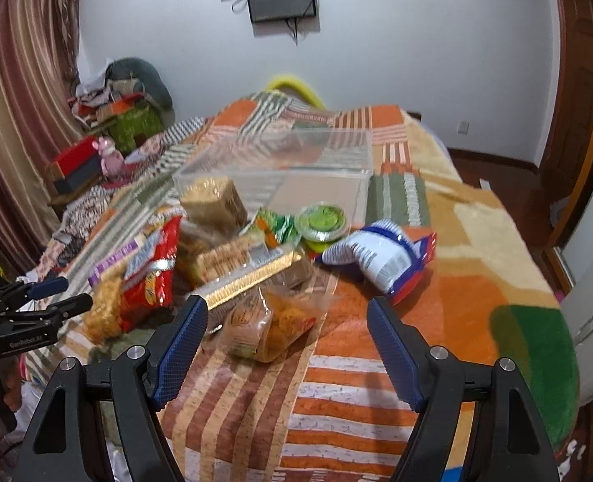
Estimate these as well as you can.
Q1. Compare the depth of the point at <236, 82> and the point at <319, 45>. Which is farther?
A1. The point at <236, 82>

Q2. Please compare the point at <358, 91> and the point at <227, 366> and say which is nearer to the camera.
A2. The point at <227, 366>

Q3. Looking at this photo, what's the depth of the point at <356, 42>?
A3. 3.9 feet

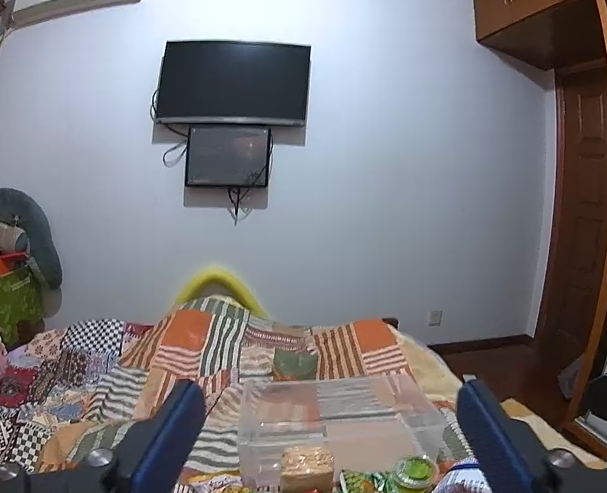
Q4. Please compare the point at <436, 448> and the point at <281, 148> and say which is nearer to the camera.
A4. The point at <436, 448>

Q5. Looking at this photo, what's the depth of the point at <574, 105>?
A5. 5.7 feet

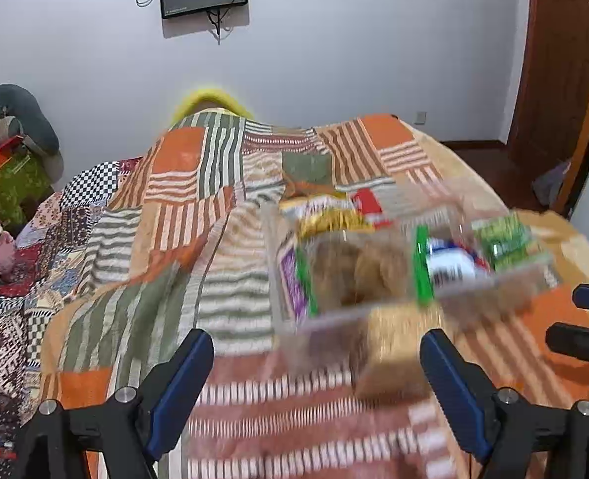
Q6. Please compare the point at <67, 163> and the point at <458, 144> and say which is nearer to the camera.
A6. The point at <67, 163>

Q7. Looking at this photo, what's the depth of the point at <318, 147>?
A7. 2.2 feet

